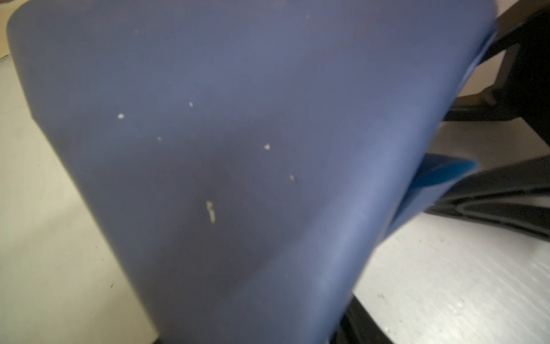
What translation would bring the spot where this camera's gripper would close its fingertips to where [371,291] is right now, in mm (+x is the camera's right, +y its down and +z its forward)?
(53, 9, 8)

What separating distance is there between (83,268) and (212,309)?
114 mm

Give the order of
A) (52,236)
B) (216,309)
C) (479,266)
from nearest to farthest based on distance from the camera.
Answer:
(216,309) → (479,266) → (52,236)

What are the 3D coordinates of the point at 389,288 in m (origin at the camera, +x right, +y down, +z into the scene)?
(0.061, 0.058, 0.102)

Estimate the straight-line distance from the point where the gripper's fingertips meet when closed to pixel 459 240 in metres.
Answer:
0.11

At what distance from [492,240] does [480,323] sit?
41 mm

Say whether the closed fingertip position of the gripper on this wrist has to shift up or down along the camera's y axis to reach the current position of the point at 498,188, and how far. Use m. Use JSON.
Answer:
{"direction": "up", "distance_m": 0.043}

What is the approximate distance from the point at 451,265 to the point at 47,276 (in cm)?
24.7

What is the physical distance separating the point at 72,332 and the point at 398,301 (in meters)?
0.18

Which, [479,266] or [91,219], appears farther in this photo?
[91,219]

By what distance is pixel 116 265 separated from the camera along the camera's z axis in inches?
4.87

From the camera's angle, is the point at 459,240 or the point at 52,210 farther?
the point at 52,210

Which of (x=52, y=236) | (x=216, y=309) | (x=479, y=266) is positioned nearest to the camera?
(x=216, y=309)

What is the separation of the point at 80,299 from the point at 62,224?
0.06m

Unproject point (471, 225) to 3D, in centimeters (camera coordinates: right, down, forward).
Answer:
(11.3, 2.9, 10.9)

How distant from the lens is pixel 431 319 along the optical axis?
0.09 meters

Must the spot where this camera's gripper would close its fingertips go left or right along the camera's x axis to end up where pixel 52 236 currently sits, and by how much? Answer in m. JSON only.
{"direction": "left", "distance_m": 0.161}

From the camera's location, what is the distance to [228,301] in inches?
2.99

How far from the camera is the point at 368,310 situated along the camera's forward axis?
0.324 feet

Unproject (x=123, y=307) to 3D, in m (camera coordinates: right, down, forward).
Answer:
(-0.089, 0.075, 0.112)

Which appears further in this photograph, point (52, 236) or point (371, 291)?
point (52, 236)

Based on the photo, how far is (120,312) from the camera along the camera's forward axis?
111mm

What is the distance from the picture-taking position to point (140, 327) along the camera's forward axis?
0.349ft

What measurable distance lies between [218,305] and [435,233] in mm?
122

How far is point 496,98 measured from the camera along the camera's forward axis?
113 millimetres

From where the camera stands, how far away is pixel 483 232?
10.7 cm

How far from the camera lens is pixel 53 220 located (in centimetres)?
14.5
